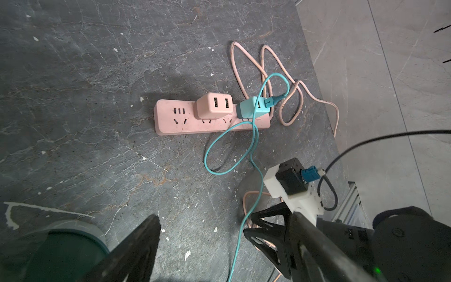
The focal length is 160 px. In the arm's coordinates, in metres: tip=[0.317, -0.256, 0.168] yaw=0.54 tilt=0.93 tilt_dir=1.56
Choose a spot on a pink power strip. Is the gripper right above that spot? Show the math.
Pink power strip: at (174, 113)
Going straight down, the gripper lands at: (160, 201)
Offset right in the image: about -0.001 m
Offset up in the image: about 0.110 m
Image right, in the arm's axes = (cos(yaw), sin(yaw)) = (cos(0.54), sin(0.54)) = (0.858, 0.514)
Image up, in the arm's axes = (-sin(yaw), cos(yaw)) = (-0.514, 0.858)
Move = offset right * image right + offset up * image up = -0.001 * (0.858, 0.514) + 0.110 * (-0.514, 0.858) = (-0.057, 0.094) m
Target = tip + move = (0.317, -0.256) + (-0.057, 0.094) = (0.260, -0.162) m
Distance to move = sqrt((-0.057)^2 + 0.094^2) = 0.110 m
Lined up (within 0.02 m)? 0.110 >= 0.02, so no
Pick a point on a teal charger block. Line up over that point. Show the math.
Teal charger block: at (245, 109)
Going straight down, the gripper lands at: (160, 201)
Offset right in the image: about 0.108 m
Offset up in the image: about 0.136 m
Image right, in the arm's axes = (cos(yaw), sin(yaw)) = (cos(0.54), sin(0.54)) = (0.858, 0.514)
Image up, in the arm's axes = (-sin(yaw), cos(yaw)) = (-0.514, 0.858)
Move = offset right * image right + offset up * image up = 0.108 * (0.858, 0.514) + 0.136 * (-0.514, 0.858) = (0.023, 0.172) m
Target = tip + move = (0.317, -0.256) + (0.023, 0.172) = (0.340, -0.084) m
Distance to move = sqrt(0.023^2 + 0.172^2) = 0.174 m
Lined up before the move (within 0.02 m)? 0.174 >= 0.02, so no
